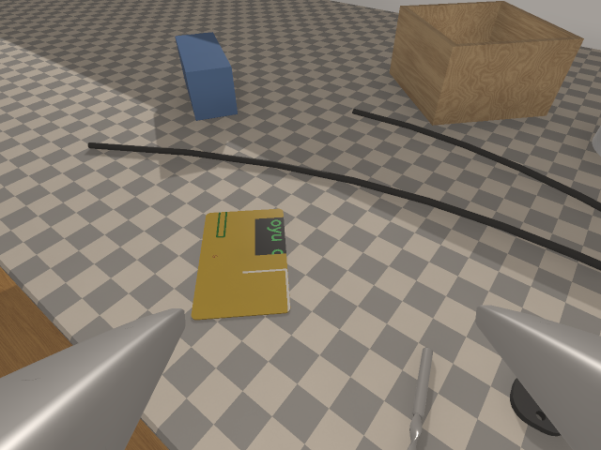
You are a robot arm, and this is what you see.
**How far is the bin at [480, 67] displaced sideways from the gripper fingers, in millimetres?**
It's 144 millimetres to the right.

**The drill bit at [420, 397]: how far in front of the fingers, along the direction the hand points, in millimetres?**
Around 28 millimetres forward.

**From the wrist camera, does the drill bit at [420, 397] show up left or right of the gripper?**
For the drill bit at [420, 397], it's right.

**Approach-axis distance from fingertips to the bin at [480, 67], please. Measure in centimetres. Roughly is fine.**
Roughly 22 centimetres ahead of the tips.

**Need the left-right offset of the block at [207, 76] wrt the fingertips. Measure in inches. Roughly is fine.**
It's 4 inches to the left.

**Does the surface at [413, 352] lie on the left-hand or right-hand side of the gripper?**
I'd say right.

